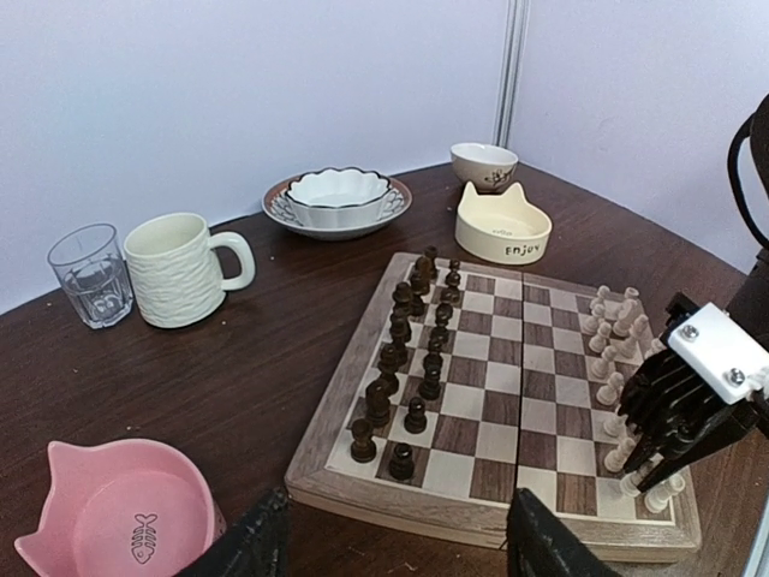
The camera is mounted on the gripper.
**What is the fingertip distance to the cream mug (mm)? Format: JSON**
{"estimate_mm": 333}

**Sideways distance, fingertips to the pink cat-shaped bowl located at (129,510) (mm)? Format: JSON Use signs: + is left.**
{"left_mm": 184}

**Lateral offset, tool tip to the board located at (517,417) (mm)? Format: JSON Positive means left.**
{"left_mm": -85}

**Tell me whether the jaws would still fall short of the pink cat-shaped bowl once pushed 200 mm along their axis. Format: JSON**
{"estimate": false}

